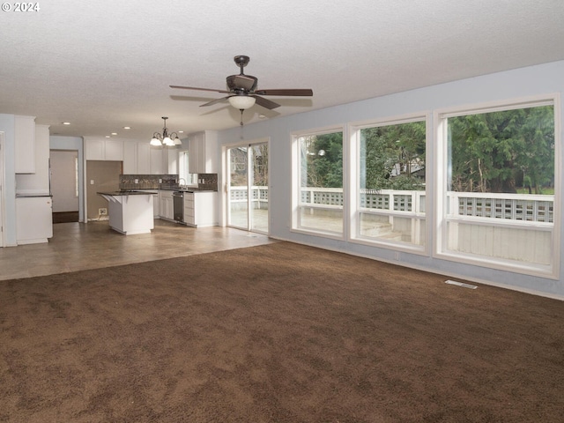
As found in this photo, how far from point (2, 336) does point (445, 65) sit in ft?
16.0

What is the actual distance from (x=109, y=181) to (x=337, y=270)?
28.9ft

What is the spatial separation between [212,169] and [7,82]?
17.4ft

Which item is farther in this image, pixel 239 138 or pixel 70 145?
pixel 70 145

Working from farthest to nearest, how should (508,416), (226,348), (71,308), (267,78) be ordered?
(267,78)
(71,308)
(226,348)
(508,416)

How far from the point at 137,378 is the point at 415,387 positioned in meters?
1.72

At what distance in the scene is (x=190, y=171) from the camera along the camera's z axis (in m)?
10.4

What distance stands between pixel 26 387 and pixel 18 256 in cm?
474

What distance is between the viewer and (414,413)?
6.81ft

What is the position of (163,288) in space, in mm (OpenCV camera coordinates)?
(-1353, 880, 4398)

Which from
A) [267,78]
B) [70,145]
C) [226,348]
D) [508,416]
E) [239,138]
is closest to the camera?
[508,416]

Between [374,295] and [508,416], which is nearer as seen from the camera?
[508,416]

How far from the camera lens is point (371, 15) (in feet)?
9.68

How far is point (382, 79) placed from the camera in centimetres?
477

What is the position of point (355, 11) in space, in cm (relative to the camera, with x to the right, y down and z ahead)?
(55, -149, 287)

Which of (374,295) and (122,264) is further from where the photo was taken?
(122,264)

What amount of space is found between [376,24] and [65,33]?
2595 mm

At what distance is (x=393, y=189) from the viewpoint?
19.3 feet

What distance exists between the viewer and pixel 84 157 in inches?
421

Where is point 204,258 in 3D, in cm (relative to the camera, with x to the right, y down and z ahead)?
(-121, 73, 599)

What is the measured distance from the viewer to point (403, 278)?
487 centimetres

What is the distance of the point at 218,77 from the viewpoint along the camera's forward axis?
4621 millimetres

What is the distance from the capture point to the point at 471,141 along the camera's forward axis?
16.1ft
